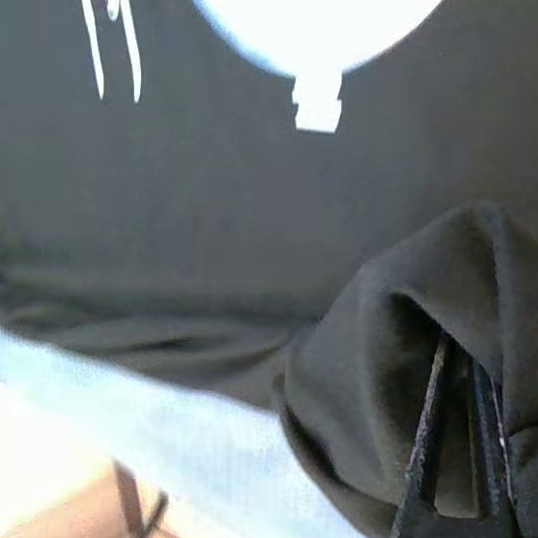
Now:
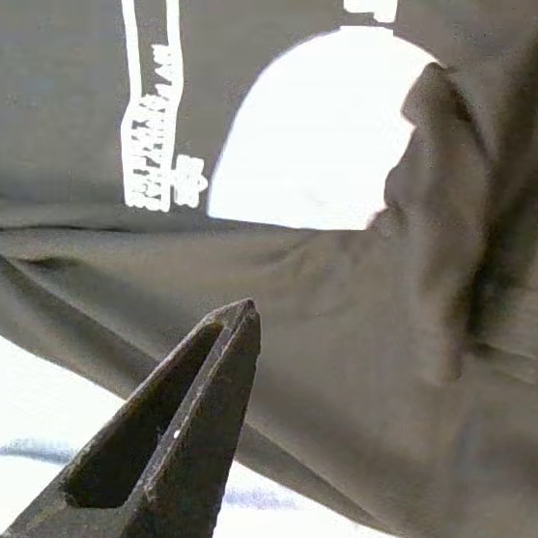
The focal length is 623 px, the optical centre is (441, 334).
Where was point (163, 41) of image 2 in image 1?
out of view
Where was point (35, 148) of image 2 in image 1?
out of view
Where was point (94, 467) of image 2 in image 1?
on the gripper
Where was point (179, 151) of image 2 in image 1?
out of view
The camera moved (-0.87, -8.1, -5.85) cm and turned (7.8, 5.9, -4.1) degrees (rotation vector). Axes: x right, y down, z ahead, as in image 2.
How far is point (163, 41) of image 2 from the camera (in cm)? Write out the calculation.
Same point in image 1: out of view, so can't triangulate
Depth ≈ 26.2 cm
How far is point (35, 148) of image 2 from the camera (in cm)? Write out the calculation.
Same point in image 1: out of view, so can't triangulate
Depth ≈ 31.1 cm
